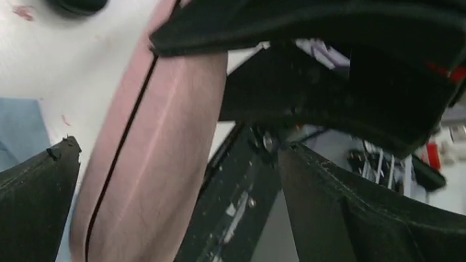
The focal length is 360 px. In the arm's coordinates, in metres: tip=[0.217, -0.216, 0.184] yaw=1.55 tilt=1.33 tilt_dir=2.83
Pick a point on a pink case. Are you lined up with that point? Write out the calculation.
Pink case: at (142, 180)
Spot straight below the gripper: (176, 150)
Offset right in the image ≈ -0.015 m
Offset up in the image ≈ -0.013 m
Image right, in the arm's axes = (cos(yaw), sin(yaw)) = (cos(1.55), sin(1.55)) = (0.021, 1.000)
Image up, in the arm's axes = (-sin(yaw), cos(yaw)) = (-1.000, 0.021)
Move = offset right × image right + offset up × image up = -0.015 × (0.021, 1.000) + (-0.013) × (-1.000, 0.021) = (0.013, -0.015) m
Target = tip + move = (0.217, -0.216) + (0.013, -0.015) = (0.230, -0.231) m
Distance to move = √(0.013² + (-0.015)²) = 0.01985 m
Lined up (within 0.02 m)? 0.01985 < 0.02, so yes
